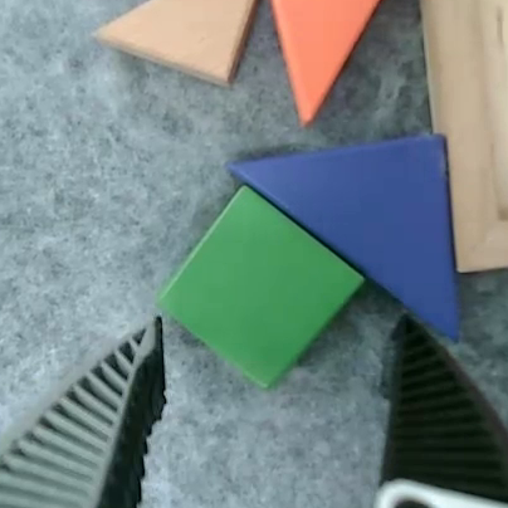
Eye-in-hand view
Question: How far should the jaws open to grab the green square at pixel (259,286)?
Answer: Somewhere near 3.5cm.

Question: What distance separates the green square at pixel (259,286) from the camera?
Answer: About 13.3cm.

